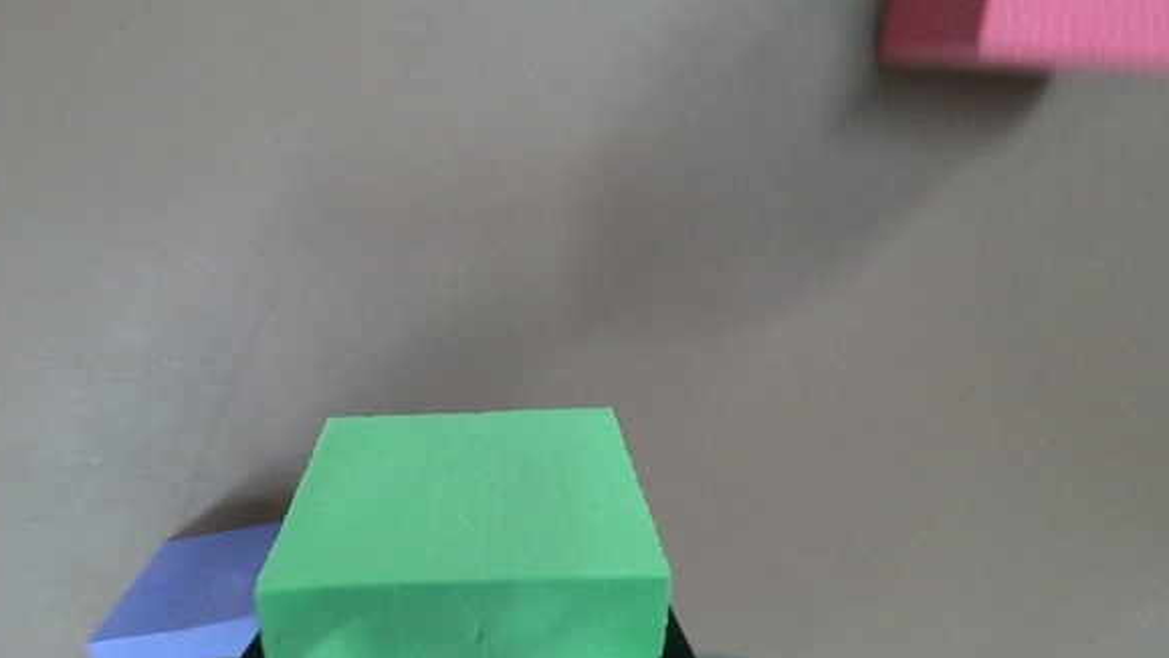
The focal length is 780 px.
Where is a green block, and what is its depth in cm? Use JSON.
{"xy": [467, 578], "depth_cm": 10.7}
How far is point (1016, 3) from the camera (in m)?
0.195
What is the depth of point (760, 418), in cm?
29.1
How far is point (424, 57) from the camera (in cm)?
25.1
